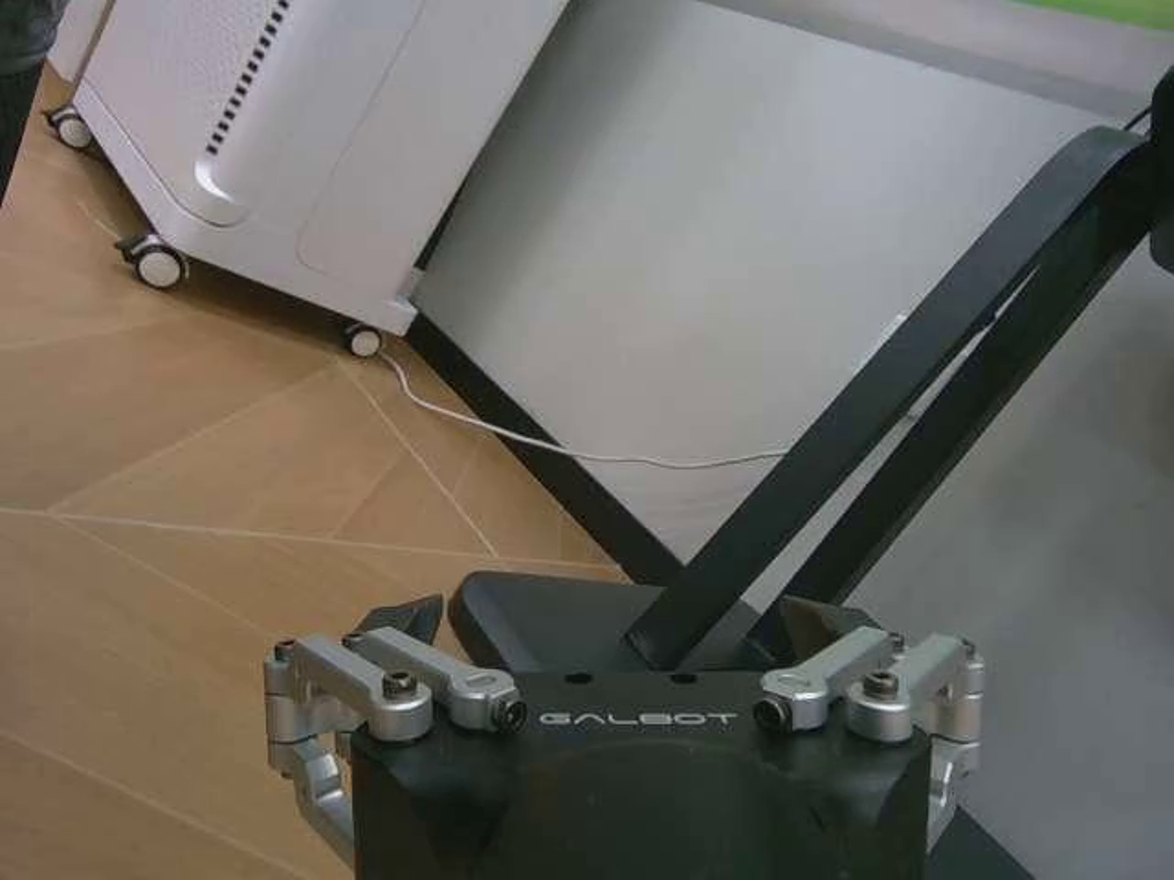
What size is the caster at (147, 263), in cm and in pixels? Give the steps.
Real span: about 4.9 cm
Opposite edges: (136, 275), (167, 244)
Span in pixels = sqrt((167 - 136)^2 + (275 - 244)^2) = 44 px
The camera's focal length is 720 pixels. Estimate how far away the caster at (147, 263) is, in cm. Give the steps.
Depth = focal length * real span / span in pixels = 720 * 4.9 / 44 = 80.2 cm
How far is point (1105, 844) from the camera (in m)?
0.602
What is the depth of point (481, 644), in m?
0.453
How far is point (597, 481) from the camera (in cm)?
97.7
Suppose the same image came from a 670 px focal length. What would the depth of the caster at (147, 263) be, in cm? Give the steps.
Depth = focal length * real span / span in pixels = 670 * 4.9 / 44 = 74.6 cm
